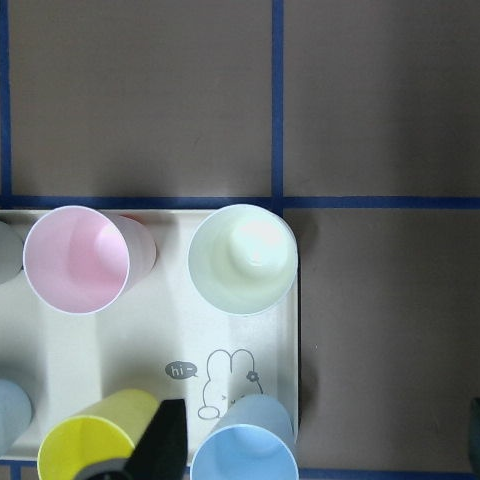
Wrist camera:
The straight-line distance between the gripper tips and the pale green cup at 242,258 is 25.1cm.
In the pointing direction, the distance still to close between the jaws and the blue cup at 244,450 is 23.1cm.
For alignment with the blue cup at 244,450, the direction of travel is left.
